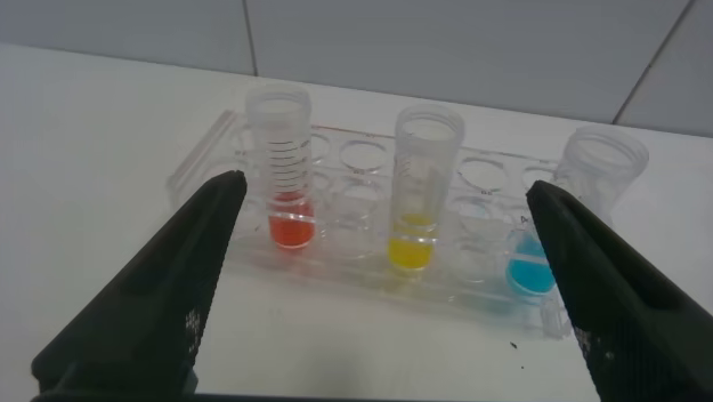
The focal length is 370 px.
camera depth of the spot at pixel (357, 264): 25.5 cm
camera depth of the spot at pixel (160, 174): 33.5 cm
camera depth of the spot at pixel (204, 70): 44.5 cm
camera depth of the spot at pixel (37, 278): 25.5 cm
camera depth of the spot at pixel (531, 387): 20.3 cm
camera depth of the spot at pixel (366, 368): 21.1 cm
